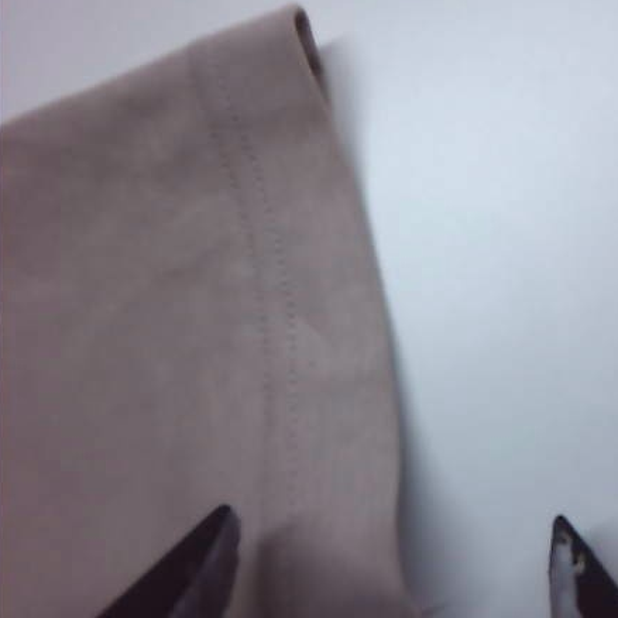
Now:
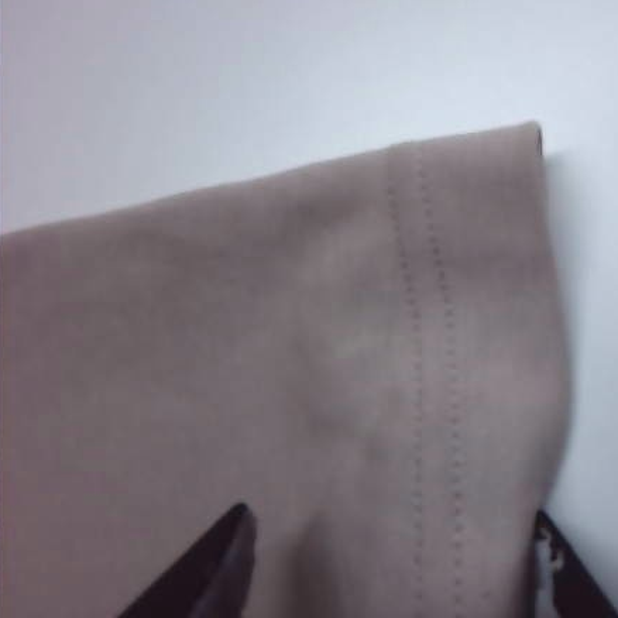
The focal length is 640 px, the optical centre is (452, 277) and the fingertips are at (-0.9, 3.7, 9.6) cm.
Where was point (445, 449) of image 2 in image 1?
[286, 319]
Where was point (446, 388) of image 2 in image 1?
[272, 250]
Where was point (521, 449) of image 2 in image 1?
[349, 311]
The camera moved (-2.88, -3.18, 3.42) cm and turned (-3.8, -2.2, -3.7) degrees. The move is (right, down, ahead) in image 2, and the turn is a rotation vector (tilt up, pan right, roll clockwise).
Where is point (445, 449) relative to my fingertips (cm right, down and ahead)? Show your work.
Match in image 1: (286, 319)
Lens distortion: small
Without the rotation = (286, 319) rotated by (3.8, 2.2, 3.7) degrees = (311, 266)
Shift in y = 266 - 449 = -183 px
Pixels from centre = 266 - 277 = -11 px
Depth = (focal length * move down - pixels from centre * move ahead) / shift = (640 * (-3.18) - (-11) * 3.42) / (-183) = (-2035.2 - (-37.62)) / (-183) = -1997.58 / (-183) = 10.9 cm
Right of the camera = (x - centre x) * depth / focal length = (445 - 452) * 10.9 / 640 = -0.1 cm
Down from the camera = (y - centre y) * depth / focal length = (449 - 277) * 10.9 / 640 = 2.9 cm
Offset = (right, down, depth) - fingertips = (-0.1, 2.9, 10.9) - (-0.9, 3.7, 9.6) = (0.8, -0.8, 1.3) cm
Between the fingers? no
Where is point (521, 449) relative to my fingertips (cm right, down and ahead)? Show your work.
Match in image 1: (349, 311)
Lens distortion: small
Without the rotation = (349, 311) rotated by (3.8, 2.2, 3.7) degrees = (374, 263)
Shift in y = 263 - 449 = -186 px
Pixels from centre = 263 - 277 = -14 px
Depth = (focal length * move down - pixels from centre * move ahead) / shift = (640 * (-3.18) - (-14) * 3.42) / (-186) = (-2035.2 - (-47.88)) / (-186) = -1987.32 / (-186) = 10.7 cm
Right of the camera = (x - centre x) * depth / focal length = (521 - 452) * 10.7 / 640 = 1.2 cm
Down from the camera = (y - centre y) * depth / focal length = (449 - 277) * 10.7 / 640 = 2.9 cm
Offset = (right, down, depth) - fingertips = (1.2, 2.9, 10.7) - (-0.9, 3.7, 9.6) = (2.1, -0.8, 1.1) cm
Between the fingers? maybe
